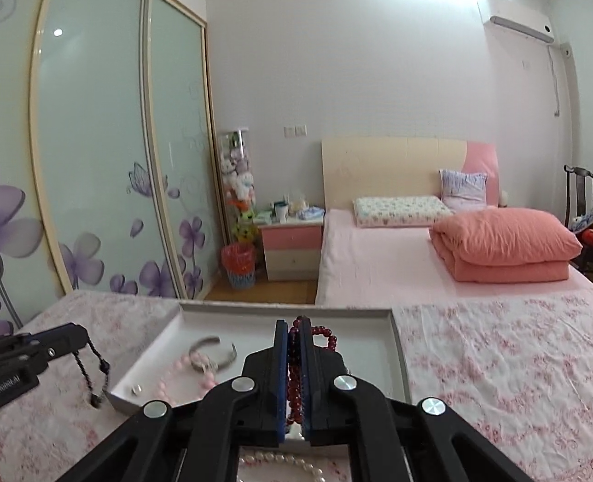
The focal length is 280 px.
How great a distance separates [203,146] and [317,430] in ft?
7.623

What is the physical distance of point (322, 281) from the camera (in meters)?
1.240

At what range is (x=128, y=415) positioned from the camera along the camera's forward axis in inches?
9.43

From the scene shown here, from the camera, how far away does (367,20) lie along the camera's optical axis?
5.808ft

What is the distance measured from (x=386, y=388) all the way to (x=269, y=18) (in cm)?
262.7

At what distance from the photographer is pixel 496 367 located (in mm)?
265

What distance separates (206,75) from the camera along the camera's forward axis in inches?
80.90

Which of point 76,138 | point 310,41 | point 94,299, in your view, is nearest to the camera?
point 94,299

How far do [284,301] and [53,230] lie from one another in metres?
1.468

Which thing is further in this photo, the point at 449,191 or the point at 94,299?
the point at 449,191

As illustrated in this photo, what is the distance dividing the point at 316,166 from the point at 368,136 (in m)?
0.489

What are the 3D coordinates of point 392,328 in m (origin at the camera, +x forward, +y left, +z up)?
(0.350, -0.128, -0.114)

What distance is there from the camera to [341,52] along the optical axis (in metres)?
1.904

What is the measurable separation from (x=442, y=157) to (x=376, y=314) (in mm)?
2069

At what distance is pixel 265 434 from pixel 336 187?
2196mm

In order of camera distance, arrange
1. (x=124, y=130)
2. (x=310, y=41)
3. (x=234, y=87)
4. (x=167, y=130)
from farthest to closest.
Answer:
1. (x=234, y=87)
2. (x=310, y=41)
3. (x=167, y=130)
4. (x=124, y=130)

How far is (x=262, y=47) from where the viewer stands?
196.5cm

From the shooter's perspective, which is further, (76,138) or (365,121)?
(365,121)

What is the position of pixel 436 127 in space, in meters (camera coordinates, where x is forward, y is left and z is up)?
(1.981, -1.135, 0.937)

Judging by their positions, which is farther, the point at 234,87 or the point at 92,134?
the point at 234,87

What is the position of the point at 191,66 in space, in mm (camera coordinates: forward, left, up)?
(1814, 809, 1384)

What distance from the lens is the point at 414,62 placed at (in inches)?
72.21

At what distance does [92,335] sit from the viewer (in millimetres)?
391
